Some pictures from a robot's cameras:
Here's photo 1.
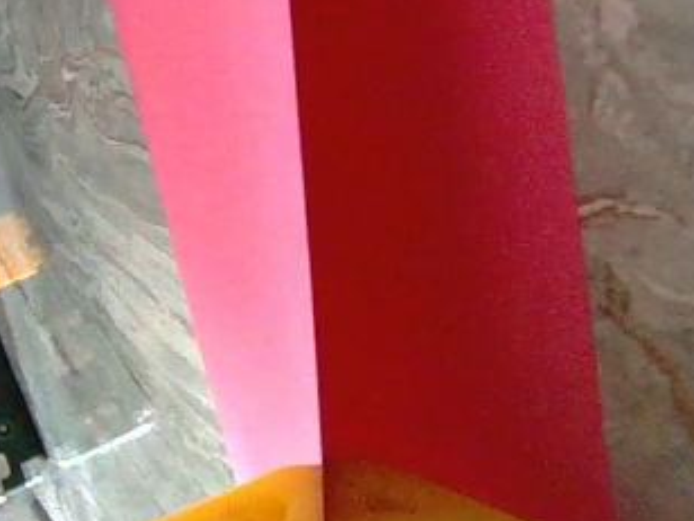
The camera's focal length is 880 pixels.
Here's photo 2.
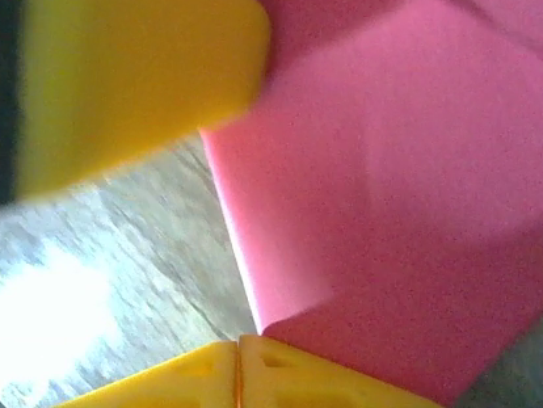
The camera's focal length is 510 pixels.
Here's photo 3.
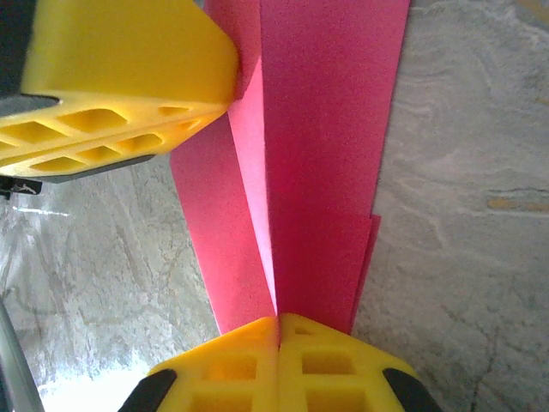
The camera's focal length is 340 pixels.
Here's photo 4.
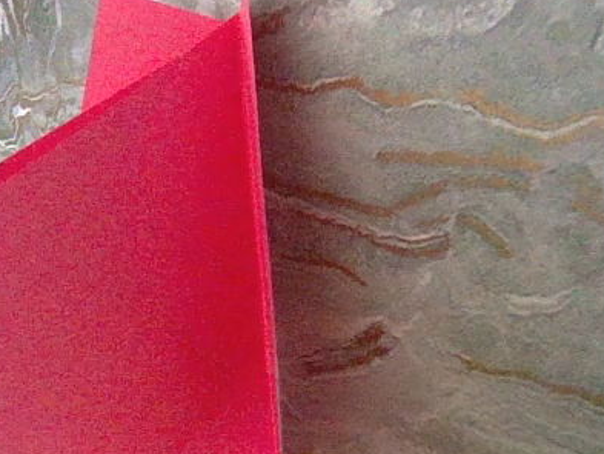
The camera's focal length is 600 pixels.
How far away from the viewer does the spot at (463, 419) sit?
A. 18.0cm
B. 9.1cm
B. 9.1cm
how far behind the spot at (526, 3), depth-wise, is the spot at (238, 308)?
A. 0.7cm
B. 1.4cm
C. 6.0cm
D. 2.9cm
D. 2.9cm
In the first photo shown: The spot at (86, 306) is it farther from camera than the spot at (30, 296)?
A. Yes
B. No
B. No
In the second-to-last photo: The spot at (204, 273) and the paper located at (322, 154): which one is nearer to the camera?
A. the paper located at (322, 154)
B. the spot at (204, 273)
A. the paper located at (322, 154)
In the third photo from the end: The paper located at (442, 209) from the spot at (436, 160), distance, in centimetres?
0.6cm
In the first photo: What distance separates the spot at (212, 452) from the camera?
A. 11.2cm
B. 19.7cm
B. 19.7cm
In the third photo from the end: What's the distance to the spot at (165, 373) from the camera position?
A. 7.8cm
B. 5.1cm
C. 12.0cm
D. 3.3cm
A. 7.8cm
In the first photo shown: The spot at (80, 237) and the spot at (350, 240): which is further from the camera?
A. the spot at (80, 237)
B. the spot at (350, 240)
A. the spot at (80, 237)
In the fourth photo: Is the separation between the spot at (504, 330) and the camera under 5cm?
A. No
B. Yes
A. No
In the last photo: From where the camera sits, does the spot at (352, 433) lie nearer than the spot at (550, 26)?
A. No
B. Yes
A. No
